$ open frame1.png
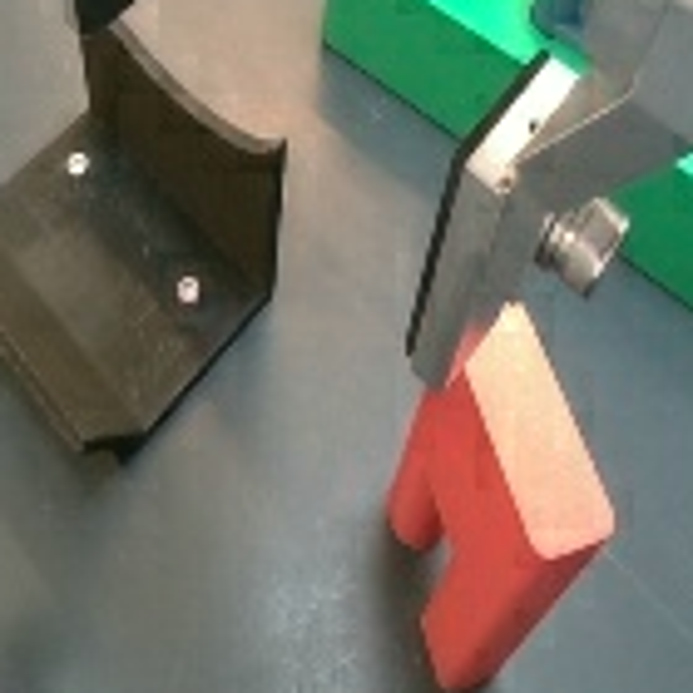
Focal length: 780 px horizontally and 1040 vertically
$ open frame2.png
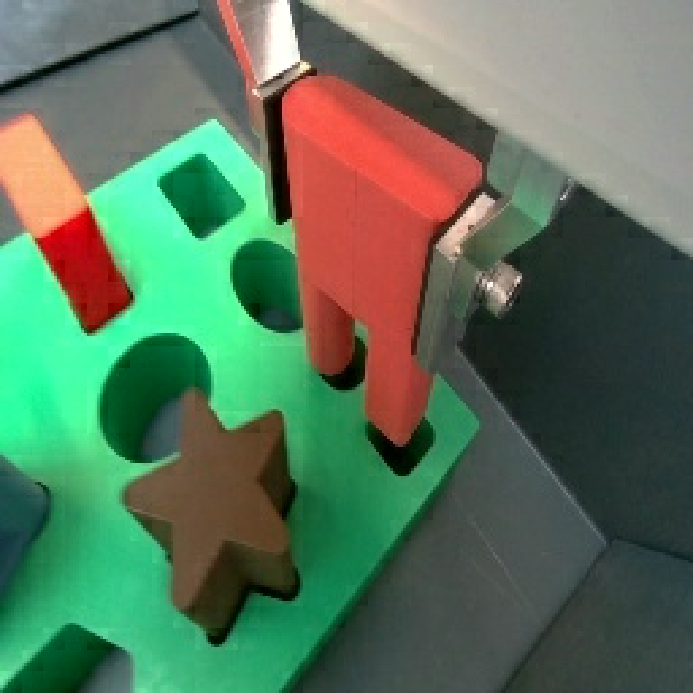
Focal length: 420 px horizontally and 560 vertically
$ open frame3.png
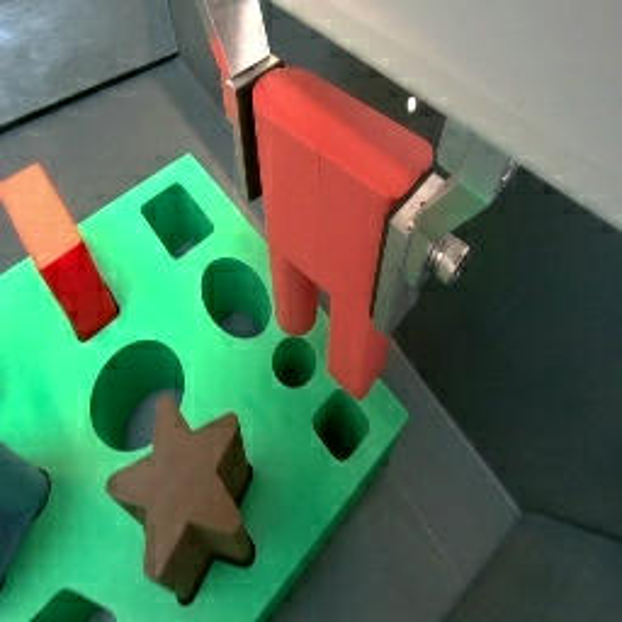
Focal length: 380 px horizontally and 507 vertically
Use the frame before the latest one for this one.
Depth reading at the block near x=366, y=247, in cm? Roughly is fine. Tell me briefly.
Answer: 13 centimetres from the camera.
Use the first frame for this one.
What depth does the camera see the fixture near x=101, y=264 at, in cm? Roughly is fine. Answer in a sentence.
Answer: Its depth is about 33 centimetres.
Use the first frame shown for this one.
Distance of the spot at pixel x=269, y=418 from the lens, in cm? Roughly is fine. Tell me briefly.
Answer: 32 centimetres.
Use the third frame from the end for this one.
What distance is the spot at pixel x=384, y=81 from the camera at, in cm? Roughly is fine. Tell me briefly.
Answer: 40 centimetres or so.
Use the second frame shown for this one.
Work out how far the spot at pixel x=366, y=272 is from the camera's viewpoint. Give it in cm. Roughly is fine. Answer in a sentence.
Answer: The spot at pixel x=366, y=272 sits about 13 centimetres away.
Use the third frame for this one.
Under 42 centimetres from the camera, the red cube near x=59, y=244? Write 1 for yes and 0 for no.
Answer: 1
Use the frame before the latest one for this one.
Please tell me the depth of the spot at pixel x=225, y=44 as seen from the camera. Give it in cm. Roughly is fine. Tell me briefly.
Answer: Approximately 41 centimetres.
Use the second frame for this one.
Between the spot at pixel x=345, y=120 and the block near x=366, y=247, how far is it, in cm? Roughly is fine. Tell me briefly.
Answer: About 3 centimetres.
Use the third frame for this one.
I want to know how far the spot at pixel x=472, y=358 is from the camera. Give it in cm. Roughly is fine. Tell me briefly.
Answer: Maybe 25 centimetres.
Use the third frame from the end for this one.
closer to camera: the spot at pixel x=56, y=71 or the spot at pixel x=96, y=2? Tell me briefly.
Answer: The spot at pixel x=96, y=2, I think.
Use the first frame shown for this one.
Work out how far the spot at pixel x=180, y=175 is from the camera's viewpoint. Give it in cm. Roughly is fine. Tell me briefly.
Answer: 33 centimetres from the camera.
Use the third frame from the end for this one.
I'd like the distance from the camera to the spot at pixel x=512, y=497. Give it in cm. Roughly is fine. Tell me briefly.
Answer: Around 21 centimetres.
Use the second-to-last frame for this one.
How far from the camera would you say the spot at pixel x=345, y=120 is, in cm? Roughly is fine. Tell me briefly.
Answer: About 12 centimetres.
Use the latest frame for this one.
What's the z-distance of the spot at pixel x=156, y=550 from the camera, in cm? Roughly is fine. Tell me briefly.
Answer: Roughly 14 centimetres from the viewpoint.
